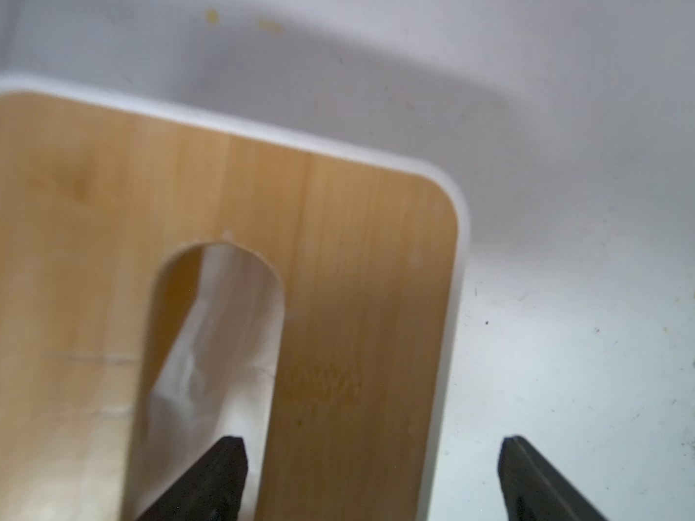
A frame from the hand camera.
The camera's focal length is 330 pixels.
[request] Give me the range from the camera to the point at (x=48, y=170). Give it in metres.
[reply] 0.078 metres
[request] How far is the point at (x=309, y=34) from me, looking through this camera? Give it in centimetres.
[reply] 16.0 centimetres
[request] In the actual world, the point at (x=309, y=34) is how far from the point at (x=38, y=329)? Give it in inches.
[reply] 5.9 inches
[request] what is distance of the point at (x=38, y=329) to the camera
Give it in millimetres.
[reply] 78 millimetres
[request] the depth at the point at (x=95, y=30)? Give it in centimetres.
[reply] 15.1 centimetres
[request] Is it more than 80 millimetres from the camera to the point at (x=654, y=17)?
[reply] Yes
